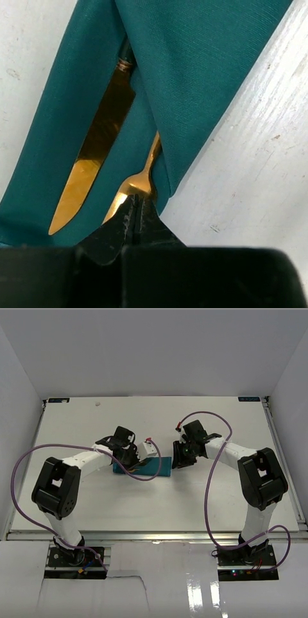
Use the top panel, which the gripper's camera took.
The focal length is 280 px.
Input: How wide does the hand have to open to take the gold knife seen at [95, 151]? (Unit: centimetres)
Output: 1.5 cm
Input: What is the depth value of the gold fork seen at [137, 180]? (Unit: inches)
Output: 6.4 in
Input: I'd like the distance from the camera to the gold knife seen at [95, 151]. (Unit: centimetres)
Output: 16.2 cm
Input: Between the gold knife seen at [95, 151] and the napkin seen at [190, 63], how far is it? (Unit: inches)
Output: 2.8 in
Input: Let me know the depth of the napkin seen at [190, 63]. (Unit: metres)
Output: 0.134 m
